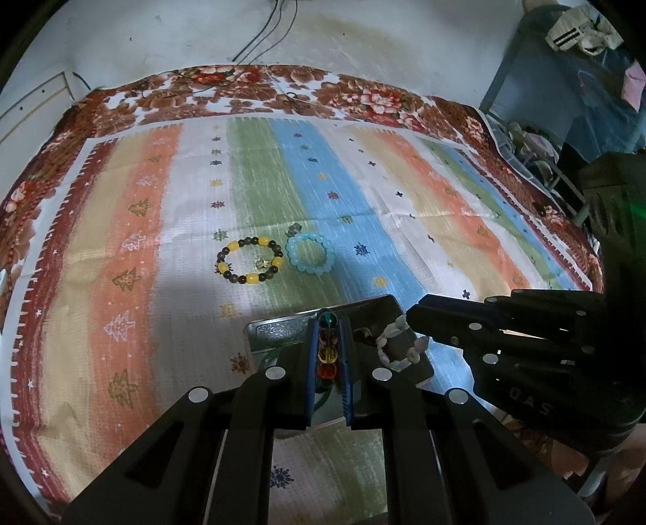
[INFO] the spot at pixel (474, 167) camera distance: 30.7 inches.
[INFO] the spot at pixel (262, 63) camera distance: 28.6 inches.
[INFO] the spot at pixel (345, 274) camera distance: 12.7 inches.
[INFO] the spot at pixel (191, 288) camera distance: 10.0 inches.
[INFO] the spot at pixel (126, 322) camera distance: 7.9 inches.
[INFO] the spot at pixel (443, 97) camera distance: 39.6 inches.
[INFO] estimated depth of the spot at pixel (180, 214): 12.4 inches.
